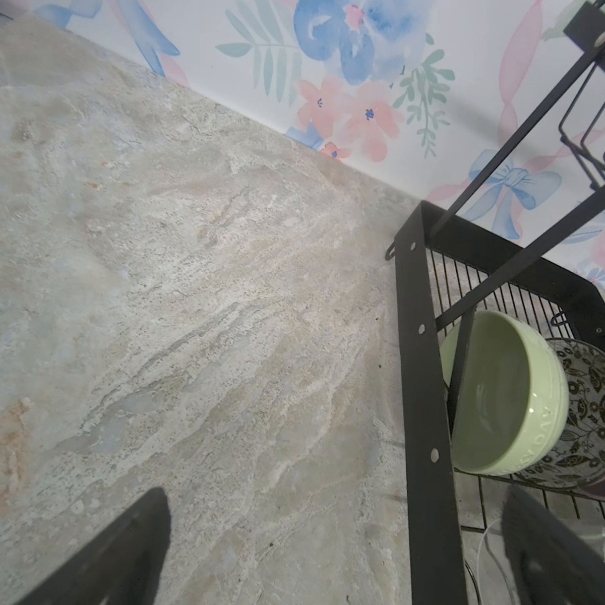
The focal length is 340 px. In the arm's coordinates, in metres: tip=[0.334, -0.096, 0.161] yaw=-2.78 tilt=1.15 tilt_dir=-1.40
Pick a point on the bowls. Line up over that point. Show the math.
Bowls: at (504, 392)
Where the gripper would land: (234, 550)
Error right in the image ≈ 0.158 m
Error up in the image ≈ 0.084 m
Image right, in the arm's axes = (cos(yaw), sin(yaw)) = (cos(-2.78), sin(-2.78)) = (-0.935, -0.354)
Image up, in the arm's axes = (-sin(yaw), cos(yaw)) = (0.354, -0.935)
Move = error right × image right + error up × image up = 0.158 × (-0.935, -0.354) + 0.084 × (0.354, -0.935) = (-0.118, -0.134) m
New position = tip + move = (0.334, -0.096) + (-0.118, -0.134) = (0.216, -0.230) m
Distance to move = √((-0.118)² + (-0.134)²) = 0.179 m
Lined up already (within 0.02 m)? 0.179 ≥ 0.02, so no
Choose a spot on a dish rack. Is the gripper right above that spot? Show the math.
Dish rack: at (422, 367)
Where the gripper would land: (234, 550)
Error right in the image ≈ 0.116 m
Error up in the image ≈ 0.110 m
Image right, in the arm's axes = (cos(yaw), sin(yaw)) = (cos(-2.78), sin(-2.78)) = (-0.935, -0.354)
Image up, in the arm's axes = (-sin(yaw), cos(yaw)) = (0.354, -0.935)
Move = error right × image right + error up × image up = 0.116 × (-0.935, -0.354) + 0.110 × (0.354, -0.935) = (-0.070, -0.144) m
New position = tip + move = (0.334, -0.096) + (-0.070, -0.144) = (0.264, -0.240) m
Distance to move = √((-0.070)² + (-0.144)²) = 0.160 m
Lined up (within 0.02 m)? 0.160 ≥ 0.02, so no
